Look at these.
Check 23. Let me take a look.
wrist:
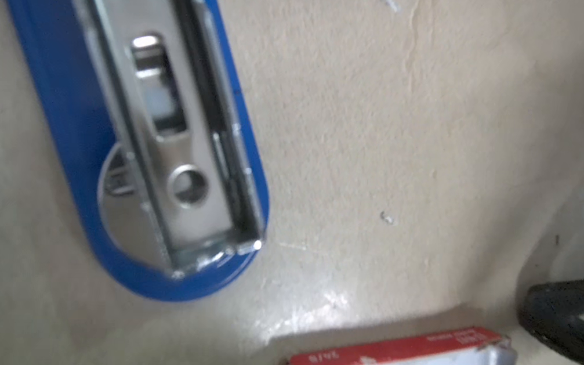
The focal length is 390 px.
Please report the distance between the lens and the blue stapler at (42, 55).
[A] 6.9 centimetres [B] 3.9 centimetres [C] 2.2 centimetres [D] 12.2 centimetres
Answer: A
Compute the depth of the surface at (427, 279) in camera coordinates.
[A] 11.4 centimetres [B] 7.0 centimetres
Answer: A
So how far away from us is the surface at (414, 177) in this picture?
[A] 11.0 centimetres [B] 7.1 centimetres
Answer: A
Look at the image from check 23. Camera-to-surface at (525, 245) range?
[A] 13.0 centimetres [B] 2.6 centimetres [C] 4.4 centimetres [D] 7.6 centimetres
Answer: A
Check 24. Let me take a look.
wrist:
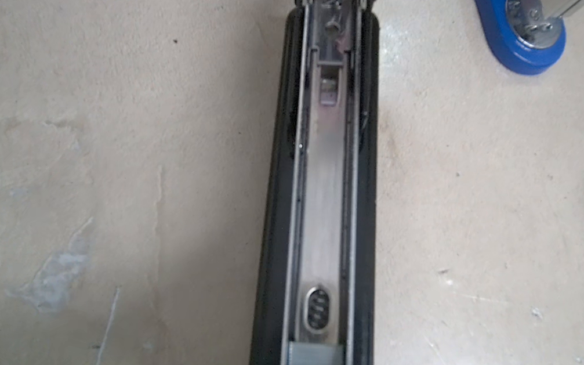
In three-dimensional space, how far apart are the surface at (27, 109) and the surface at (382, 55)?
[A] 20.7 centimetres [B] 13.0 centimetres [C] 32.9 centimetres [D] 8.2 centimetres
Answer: B
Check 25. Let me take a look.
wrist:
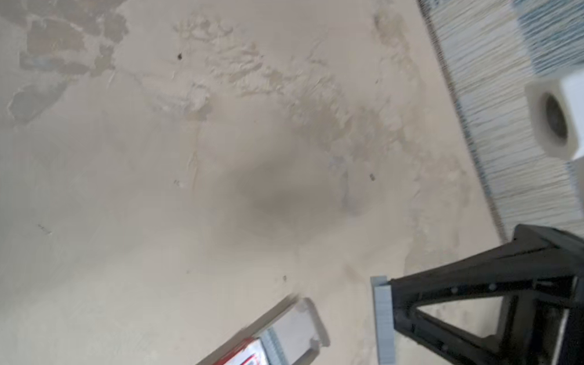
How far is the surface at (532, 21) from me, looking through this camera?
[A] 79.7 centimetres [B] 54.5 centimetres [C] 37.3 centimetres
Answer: B
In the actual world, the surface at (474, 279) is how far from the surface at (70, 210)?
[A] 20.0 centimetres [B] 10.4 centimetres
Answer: A
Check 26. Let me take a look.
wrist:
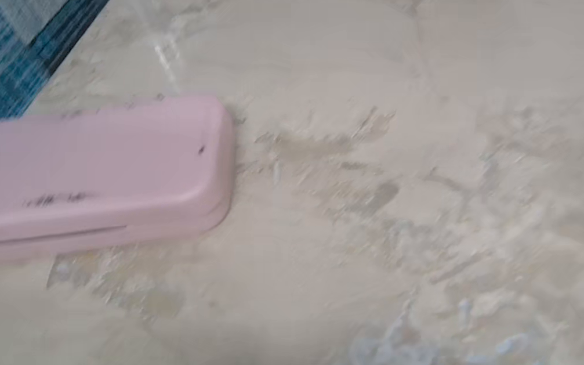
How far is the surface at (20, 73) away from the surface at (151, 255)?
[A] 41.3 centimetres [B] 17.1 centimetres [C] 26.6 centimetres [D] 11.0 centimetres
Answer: C
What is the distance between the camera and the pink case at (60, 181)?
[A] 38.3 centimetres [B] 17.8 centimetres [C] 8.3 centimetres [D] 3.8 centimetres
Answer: B
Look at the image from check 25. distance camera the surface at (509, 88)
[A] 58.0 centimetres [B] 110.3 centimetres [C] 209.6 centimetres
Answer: A
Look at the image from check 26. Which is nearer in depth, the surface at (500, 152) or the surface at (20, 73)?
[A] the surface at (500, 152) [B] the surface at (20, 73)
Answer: A
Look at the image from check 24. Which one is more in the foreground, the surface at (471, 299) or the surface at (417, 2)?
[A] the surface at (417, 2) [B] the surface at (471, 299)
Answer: B
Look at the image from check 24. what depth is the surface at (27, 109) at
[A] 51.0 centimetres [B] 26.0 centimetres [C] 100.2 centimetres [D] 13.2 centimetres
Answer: D
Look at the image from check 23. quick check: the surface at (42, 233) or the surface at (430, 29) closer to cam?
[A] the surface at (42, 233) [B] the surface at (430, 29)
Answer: A
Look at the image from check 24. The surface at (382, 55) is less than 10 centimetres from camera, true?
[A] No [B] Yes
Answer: A
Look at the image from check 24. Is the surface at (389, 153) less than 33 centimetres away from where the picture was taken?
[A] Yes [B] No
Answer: A
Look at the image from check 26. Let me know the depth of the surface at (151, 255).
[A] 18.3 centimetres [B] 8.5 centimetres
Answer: A
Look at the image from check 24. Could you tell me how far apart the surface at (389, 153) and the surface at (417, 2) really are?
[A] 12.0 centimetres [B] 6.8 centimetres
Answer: B
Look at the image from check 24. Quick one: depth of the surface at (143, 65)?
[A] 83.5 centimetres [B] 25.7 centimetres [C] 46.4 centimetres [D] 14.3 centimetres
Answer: D
